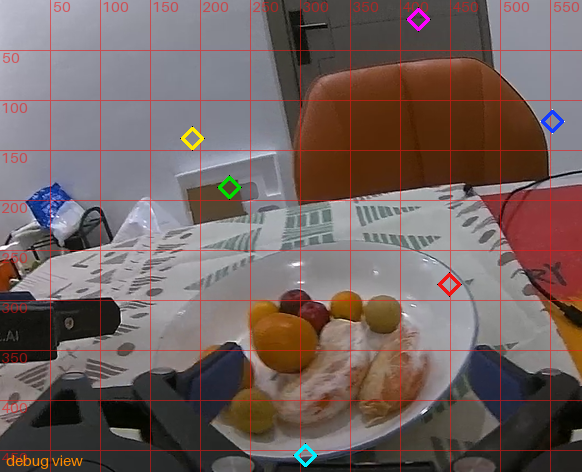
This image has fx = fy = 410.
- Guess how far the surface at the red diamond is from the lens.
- 0.260m.
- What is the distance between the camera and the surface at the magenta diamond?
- 1.448m.
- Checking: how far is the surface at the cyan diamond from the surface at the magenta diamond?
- 1.691m.
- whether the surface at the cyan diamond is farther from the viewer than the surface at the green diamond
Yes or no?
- No.
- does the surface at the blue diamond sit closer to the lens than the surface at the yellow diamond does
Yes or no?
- Yes.
